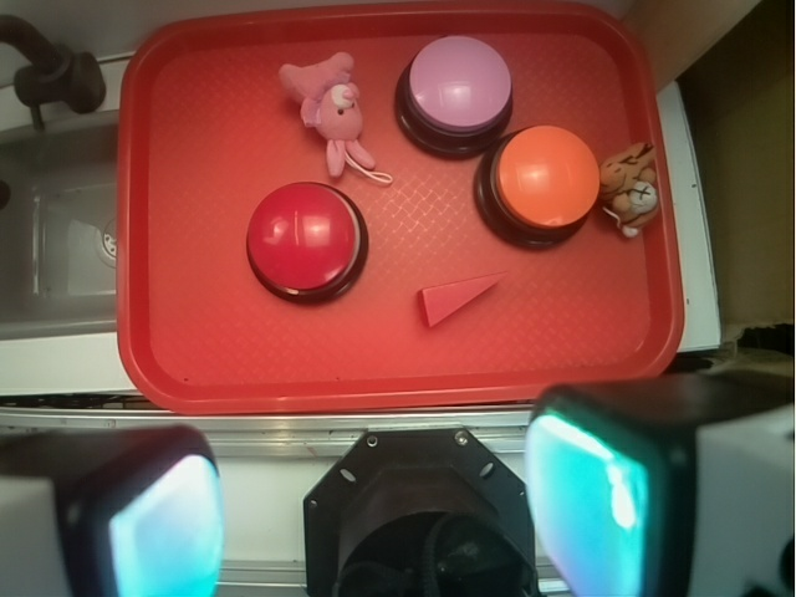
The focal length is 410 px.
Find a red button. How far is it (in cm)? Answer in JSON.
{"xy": [306, 240], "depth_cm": 27.1}
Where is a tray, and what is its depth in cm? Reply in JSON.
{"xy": [163, 373], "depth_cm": 29.2}
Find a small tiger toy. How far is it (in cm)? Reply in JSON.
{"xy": [629, 185], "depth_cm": 27.6}
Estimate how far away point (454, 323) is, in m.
0.300
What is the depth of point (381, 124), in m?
0.312
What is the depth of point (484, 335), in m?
0.300
